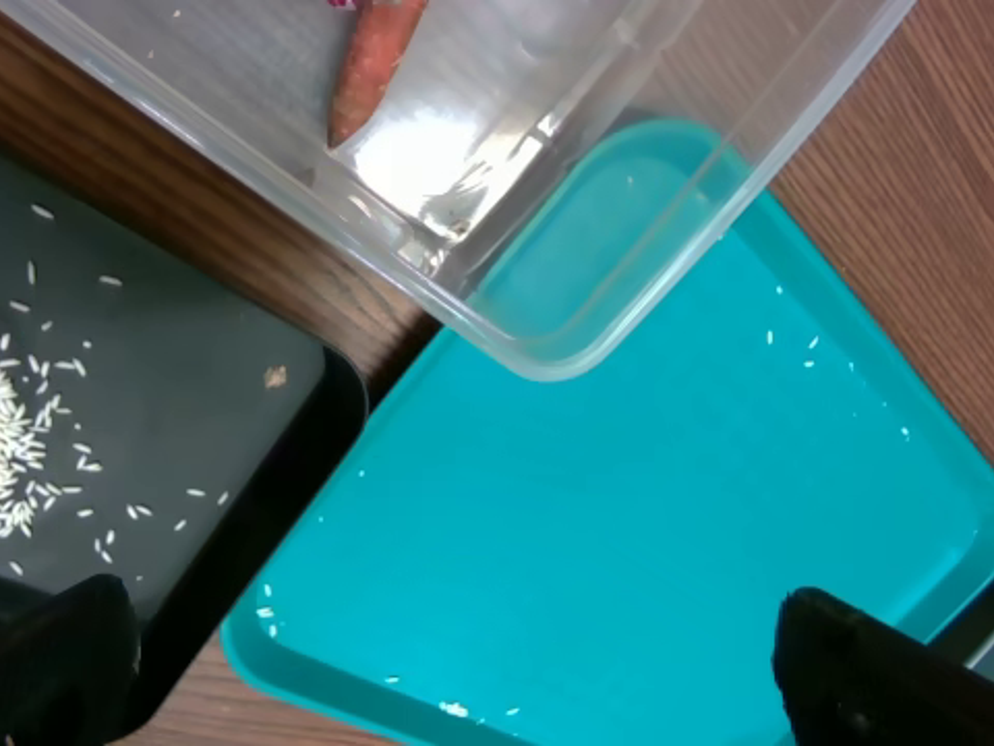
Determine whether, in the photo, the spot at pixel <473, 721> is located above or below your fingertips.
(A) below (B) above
A
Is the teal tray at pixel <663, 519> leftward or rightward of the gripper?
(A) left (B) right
B
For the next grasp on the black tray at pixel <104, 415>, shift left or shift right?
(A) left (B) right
A
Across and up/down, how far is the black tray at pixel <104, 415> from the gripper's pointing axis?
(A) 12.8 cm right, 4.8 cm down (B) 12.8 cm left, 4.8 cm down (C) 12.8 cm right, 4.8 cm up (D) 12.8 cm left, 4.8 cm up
B
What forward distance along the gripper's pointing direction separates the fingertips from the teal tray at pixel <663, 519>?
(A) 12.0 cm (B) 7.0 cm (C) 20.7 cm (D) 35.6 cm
C
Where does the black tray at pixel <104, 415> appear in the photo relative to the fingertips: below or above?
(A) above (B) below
A
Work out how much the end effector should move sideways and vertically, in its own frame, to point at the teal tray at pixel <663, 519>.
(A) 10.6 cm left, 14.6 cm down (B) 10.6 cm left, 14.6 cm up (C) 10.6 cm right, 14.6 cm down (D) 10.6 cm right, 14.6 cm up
C
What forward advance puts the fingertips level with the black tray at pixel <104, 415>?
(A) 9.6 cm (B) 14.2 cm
B
